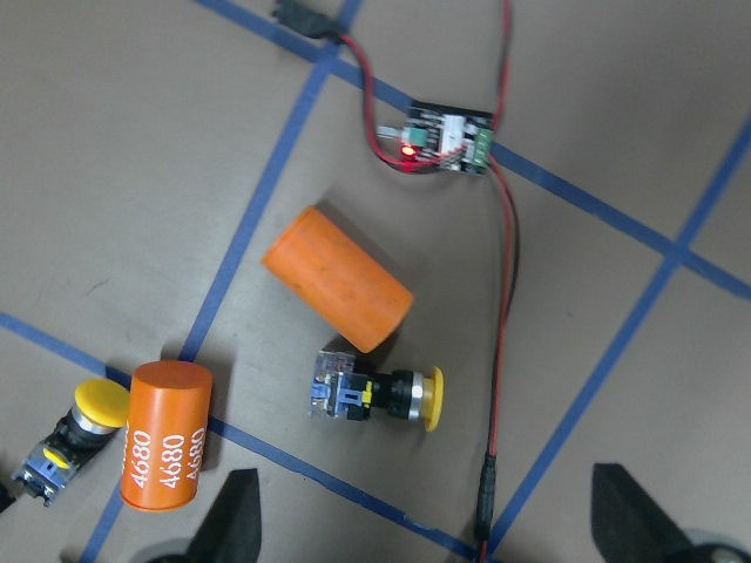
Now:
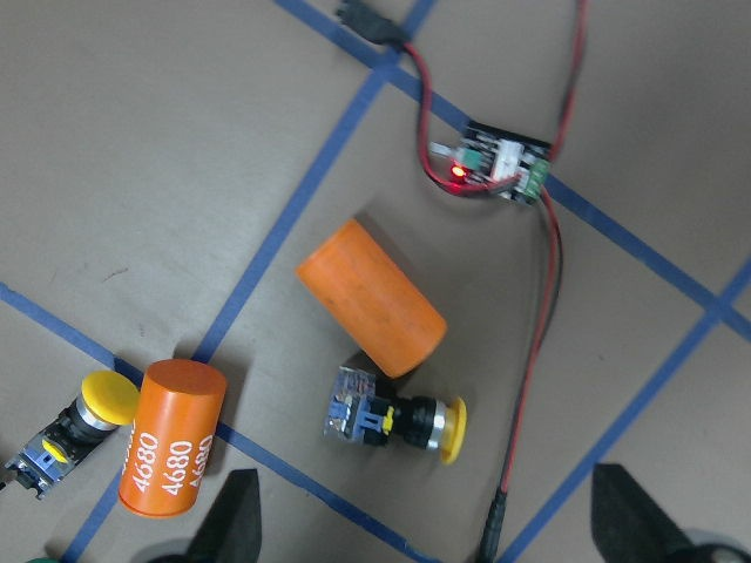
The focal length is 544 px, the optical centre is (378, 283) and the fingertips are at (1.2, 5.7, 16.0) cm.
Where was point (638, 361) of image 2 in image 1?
[606, 313]
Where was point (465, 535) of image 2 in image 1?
[460, 502]
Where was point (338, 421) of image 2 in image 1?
[321, 401]
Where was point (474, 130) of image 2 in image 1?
[418, 109]
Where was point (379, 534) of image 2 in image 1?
[378, 510]
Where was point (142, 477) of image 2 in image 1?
[140, 474]
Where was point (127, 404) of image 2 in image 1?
[121, 408]
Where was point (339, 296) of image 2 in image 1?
[305, 280]
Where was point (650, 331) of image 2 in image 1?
[613, 282]
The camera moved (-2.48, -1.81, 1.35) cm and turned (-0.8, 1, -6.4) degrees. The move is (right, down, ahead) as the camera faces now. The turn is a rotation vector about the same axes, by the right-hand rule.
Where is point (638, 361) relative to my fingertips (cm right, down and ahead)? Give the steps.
Same point in image 1: (606, 313)
Lens distortion: small
Corrected for the turn = (606, 313) rotated by (0.8, -1, 6.4) degrees = (590, 330)
Shift in x = 590 - 638 = -48 px
Pixels from centre = 590 - 378 = 212 px
Depth = (focal length × move right - pixels from centre × move ahead) / shift = (544 × (-2.48) - 212 × 1.35) / (-48) = (-1349.12 - 286.2) / (-48) = -1635.32 / (-48) = 34.1 cm
Right of the camera = (x - centre x) × depth / focal length = (638 - 378) × 34.1 / 544 = 16.3 cm
Down from the camera = (y - centre y) × depth / focal length = (361 - 283) × 34.1 / 544 = 4.9 cm
Offset = (right, down, depth) - fingertips = (16.3, 4.9, 34.1) - (1.2, 5.7, 16.0) = (15.1, -0.8, 18.1) cm
Between the fingers? no
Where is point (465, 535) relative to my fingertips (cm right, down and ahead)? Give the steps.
Same point in image 1: (460, 502)
Lens distortion: small
Corrected for the turn = (460, 502) rotated by (0.8, -1, 6.4) degrees = (426, 500)
Shift in x = 426 - 465 = -39 px
Pixels from centre = 426 - 378 = 48 px
Depth = (focal length × move right - pixels from centre × move ahead) / shift = (544 × (-2.48) - 48 × 1.35) / (-39) = (-1349.12 - 64.8) / (-39) = -1413.92 / (-39) = 36.3 cm
Right of the camera = (x - centre x) × depth / focal length = (465 - 378) × 36.3 / 544 = 5.8 cm
Down from the camera = (y - centre y) × depth / focal length = (535 - 283) × 36.3 / 544 = 16.8 cm
Offset = (right, down, depth) - fingertips = (5.8, 16.8, 36.3) - (1.2, 5.7, 16.0) = (4.6, 11.1, 20.3) cm
Between the fingers? no
